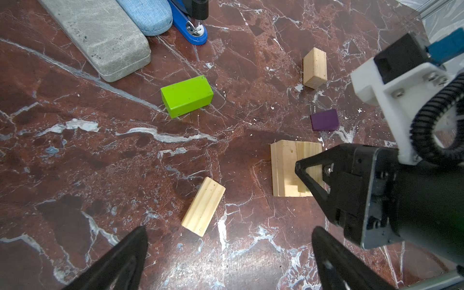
Would it be false to say the purple block seen at (324, 120) is to the right of the wood block seen at (199, 215) from the camera's view? no
If this photo were printed on clear film and viewed from the back, would the purple block seen at (324, 120) be on the left or right of the wood block seen at (199, 215)? left
A robot reported the wood block seen at (199, 215) as the more distant object compared with the purple block seen at (324, 120). Was that report accurate? no
